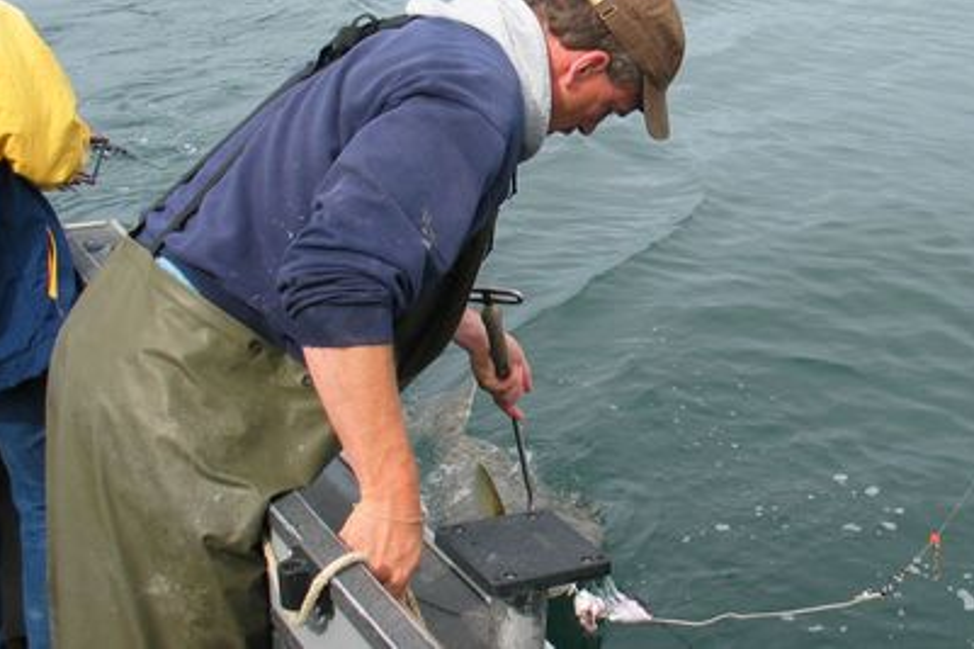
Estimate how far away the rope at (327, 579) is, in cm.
261.9
